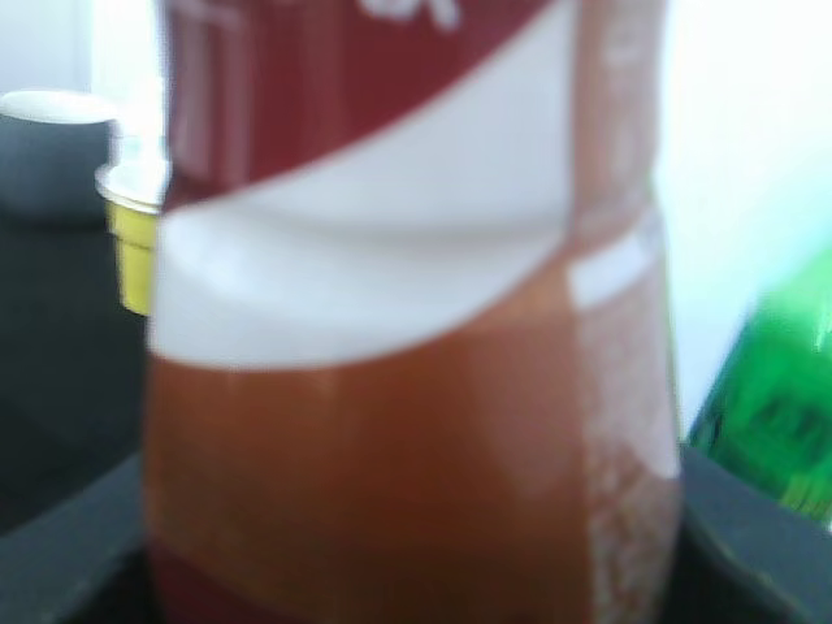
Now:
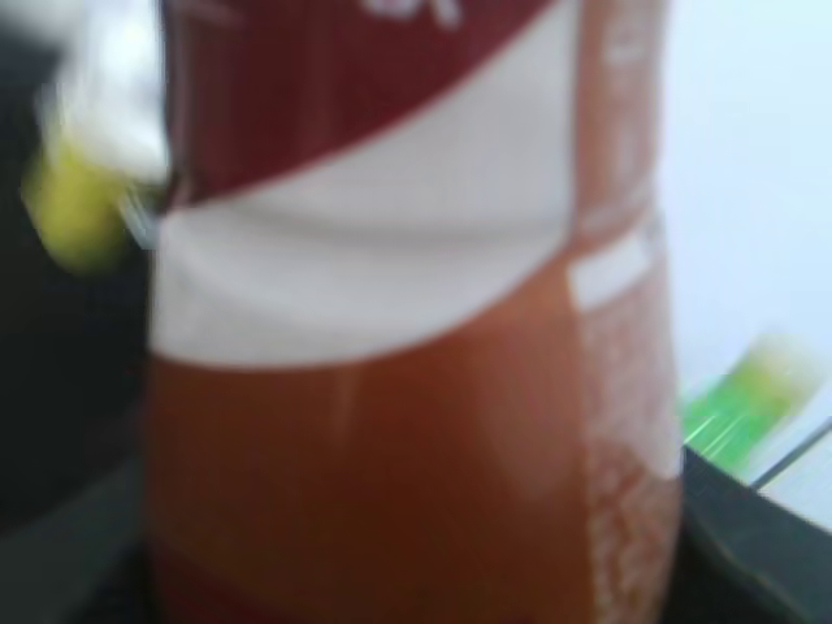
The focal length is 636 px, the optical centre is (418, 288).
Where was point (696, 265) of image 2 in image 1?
[805, 142]
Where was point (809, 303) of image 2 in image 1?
out of view
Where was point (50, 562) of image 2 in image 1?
on the gripper
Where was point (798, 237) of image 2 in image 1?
out of view
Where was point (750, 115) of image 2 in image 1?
out of view
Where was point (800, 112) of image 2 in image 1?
out of view
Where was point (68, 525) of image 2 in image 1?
on the gripper
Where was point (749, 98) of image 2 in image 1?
out of view
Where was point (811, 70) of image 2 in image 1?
out of view
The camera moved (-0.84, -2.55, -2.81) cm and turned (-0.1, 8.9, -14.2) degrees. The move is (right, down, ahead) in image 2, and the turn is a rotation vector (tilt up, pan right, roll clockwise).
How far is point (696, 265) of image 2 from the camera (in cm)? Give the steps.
Match in image 1: (805, 142)
Lens distortion: small
Without the rotation = (805, 142) rotated by (0.1, -8.9, 14.2) degrees = (703, 232)
Disparity in y = 232 - 265 = -33 px
Pixels from centre = 232 - 288 = -56 px
Depth = (focal length × move down - pixels from centre × move ahead) / disparity = (636 × (-2.55) - (-56) × (-2.81)) / (-33) = (-1621.8 - 157.36) / (-33) = -1779.16 / (-33) = 53.9 cm
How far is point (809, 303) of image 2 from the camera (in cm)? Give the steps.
Match in image 1: out of view, so can't triangulate
Estimated depth ≈ 52.2 cm
